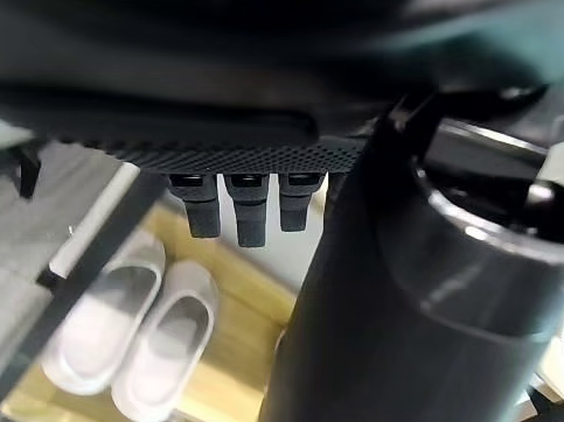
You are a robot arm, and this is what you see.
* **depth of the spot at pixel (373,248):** 6.8 cm.
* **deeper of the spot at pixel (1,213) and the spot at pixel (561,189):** The spot at pixel (1,213).
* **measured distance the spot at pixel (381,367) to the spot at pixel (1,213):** 84.1 cm.
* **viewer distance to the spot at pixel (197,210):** 14.6 cm.
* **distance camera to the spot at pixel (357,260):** 7.1 cm.
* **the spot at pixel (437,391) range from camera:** 6.4 cm.
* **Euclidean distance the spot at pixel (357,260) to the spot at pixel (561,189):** 3.9 cm.
